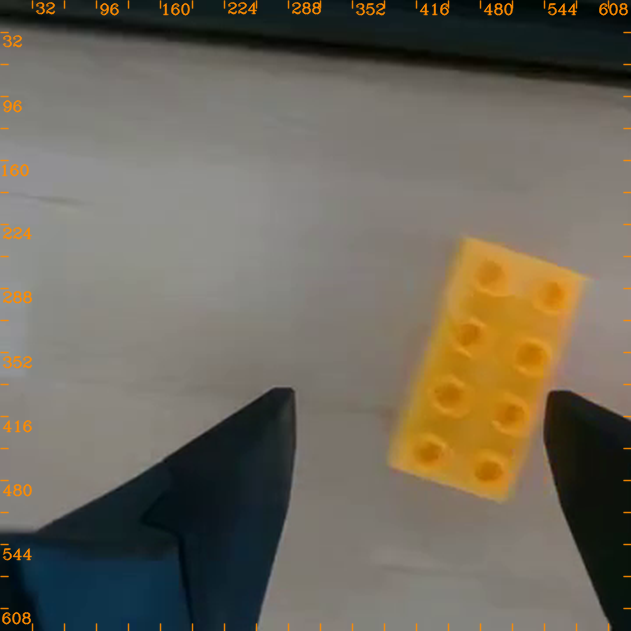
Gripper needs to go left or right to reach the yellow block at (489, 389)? right
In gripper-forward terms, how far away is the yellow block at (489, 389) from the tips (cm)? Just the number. 3.6
